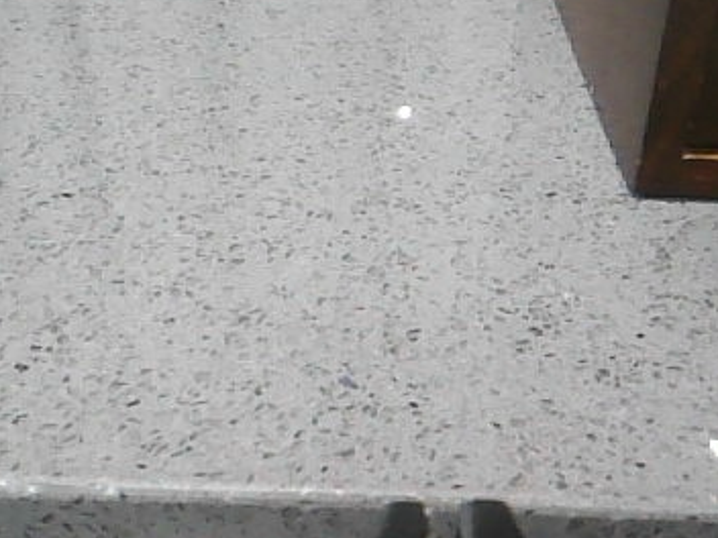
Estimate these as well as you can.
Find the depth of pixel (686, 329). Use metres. 0.223
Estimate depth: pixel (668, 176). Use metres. 0.268
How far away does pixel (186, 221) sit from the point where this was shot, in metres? 0.263
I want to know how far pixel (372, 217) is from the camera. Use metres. 0.264
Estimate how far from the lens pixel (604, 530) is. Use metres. 0.185
